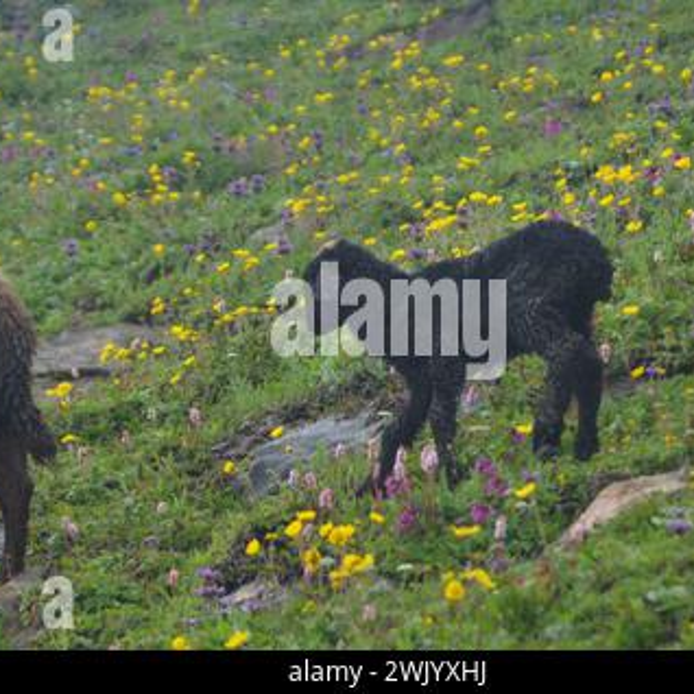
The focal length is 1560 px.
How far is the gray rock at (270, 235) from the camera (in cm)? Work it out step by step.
Edge pixels: (250, 235), (290, 242)
Real span ≈ 38.4 cm
Apparent span = √((290 - 250)² + (242 - 235)²) = 41 px
Distance = focal length · real span / apparent span = 1560 · 38.4 / 41 = 1461.1 cm
